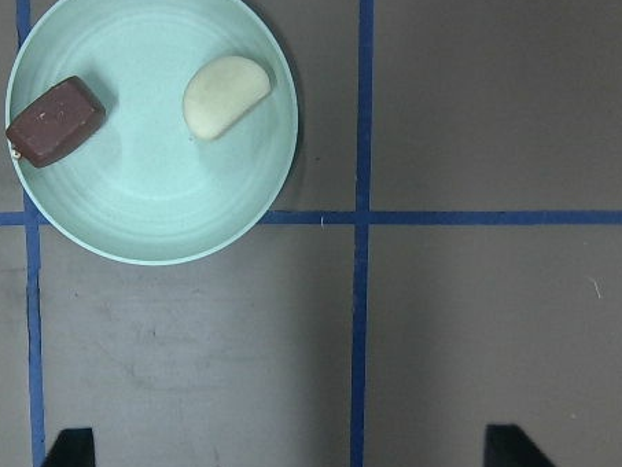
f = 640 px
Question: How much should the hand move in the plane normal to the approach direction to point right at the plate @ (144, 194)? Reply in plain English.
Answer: You'd move 0.078 meters left and 0.040 meters up.

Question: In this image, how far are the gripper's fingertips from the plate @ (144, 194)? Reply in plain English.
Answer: Approximately 0.315 meters.

